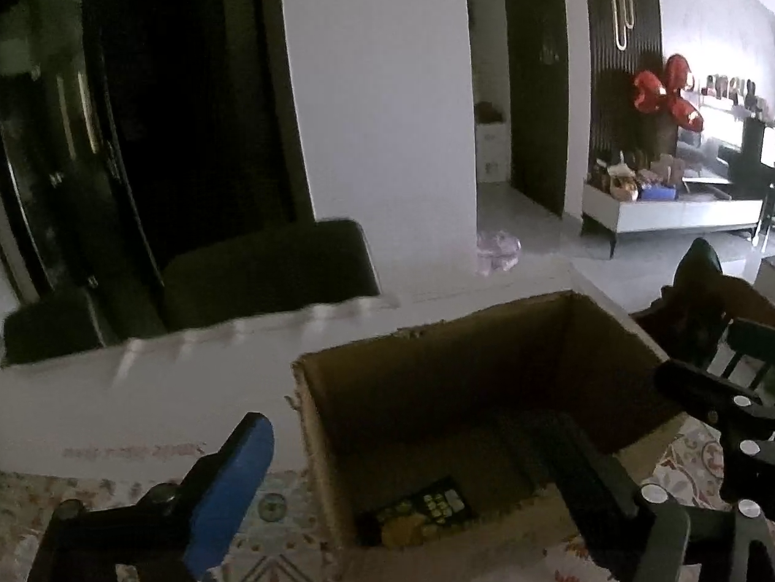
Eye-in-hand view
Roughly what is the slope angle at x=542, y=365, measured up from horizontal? 90 deg
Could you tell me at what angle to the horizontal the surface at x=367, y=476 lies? 8 deg
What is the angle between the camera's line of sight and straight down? 58 deg
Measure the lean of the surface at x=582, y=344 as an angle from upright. 3 deg
